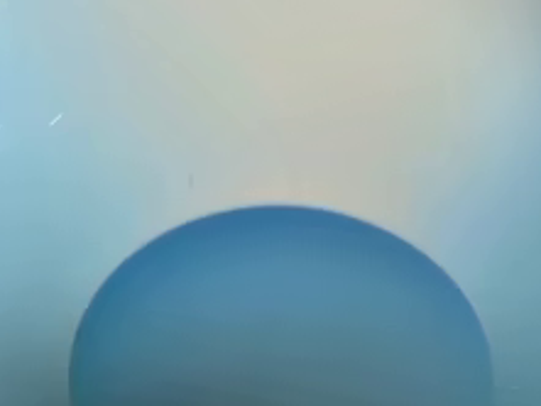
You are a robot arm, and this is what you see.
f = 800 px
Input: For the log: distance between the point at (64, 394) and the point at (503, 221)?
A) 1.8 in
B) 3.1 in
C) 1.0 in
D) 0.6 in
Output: A
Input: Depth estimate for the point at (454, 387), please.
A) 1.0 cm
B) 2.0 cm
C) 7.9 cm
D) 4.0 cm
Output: C
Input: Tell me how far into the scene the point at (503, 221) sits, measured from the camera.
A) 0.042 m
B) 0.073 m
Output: B
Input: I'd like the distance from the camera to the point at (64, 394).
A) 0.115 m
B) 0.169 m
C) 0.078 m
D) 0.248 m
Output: C
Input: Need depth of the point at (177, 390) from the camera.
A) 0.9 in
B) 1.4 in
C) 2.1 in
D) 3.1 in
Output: D
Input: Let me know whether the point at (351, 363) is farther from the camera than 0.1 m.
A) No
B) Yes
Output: A
